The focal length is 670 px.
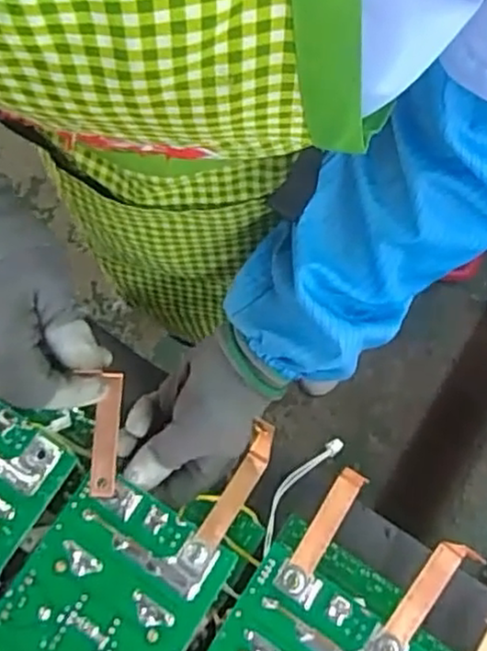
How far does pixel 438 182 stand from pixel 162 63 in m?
0.186

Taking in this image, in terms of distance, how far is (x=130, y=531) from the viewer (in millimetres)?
457

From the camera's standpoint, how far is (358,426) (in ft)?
4.237

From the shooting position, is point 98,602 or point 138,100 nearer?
point 138,100

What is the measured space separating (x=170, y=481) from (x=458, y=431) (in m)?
0.908

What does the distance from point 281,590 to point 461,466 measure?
0.899m

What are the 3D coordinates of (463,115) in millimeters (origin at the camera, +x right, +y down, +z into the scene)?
(107, -102, 305)

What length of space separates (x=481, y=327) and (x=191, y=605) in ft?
3.275

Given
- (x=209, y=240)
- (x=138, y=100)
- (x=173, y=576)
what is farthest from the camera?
(x=209, y=240)

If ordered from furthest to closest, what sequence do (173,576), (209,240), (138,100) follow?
(209,240), (173,576), (138,100)

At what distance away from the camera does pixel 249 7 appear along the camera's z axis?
20.2 centimetres

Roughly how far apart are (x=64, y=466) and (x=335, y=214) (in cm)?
24.4

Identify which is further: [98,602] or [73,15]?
[98,602]

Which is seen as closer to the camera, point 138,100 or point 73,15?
point 73,15

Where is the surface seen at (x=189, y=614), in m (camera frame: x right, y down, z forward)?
(-0.029, 0.172, 0.439)

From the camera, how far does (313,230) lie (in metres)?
0.394

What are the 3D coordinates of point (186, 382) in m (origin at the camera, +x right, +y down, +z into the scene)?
(-0.036, 0.036, 0.467)

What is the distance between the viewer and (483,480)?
122.9cm

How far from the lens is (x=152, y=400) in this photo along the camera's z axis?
0.506 metres

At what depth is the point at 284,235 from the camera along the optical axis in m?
0.443

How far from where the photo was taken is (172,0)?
19.3 centimetres

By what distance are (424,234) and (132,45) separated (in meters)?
0.204

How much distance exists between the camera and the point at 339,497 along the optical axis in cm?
44.1
